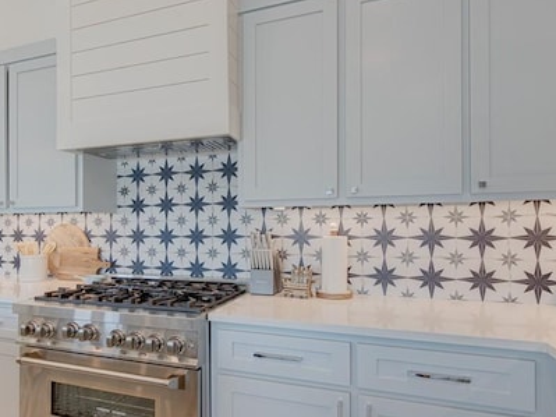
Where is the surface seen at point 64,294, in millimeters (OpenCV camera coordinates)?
(-1031, 417, 1840)

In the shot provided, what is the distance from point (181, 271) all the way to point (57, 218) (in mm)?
1008

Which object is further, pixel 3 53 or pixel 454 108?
pixel 3 53

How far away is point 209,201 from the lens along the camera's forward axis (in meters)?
2.33

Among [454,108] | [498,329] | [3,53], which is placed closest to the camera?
[498,329]

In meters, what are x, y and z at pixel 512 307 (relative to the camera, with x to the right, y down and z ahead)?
(0.98, 0.43, 1.83)

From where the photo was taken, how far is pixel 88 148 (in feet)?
6.70

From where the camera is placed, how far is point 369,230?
211 centimetres

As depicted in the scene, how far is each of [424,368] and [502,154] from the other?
2.89 feet

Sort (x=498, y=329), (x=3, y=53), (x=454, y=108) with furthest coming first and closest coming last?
(x=3, y=53) → (x=454, y=108) → (x=498, y=329)

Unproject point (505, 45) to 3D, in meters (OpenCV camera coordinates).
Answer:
(0.86, -0.62, 1.70)

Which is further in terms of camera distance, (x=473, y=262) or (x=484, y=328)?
(x=473, y=262)

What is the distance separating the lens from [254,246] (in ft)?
6.75

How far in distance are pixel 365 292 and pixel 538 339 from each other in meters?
0.84

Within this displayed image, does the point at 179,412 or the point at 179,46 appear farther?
the point at 179,46

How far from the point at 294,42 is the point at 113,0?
3.05ft

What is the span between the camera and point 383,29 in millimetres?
1813

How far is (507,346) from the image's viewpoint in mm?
1319

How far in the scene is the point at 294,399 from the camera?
4.94 feet

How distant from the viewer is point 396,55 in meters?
1.80

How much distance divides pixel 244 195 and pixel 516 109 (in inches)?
45.2

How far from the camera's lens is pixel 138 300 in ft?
5.78

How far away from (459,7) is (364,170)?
72cm
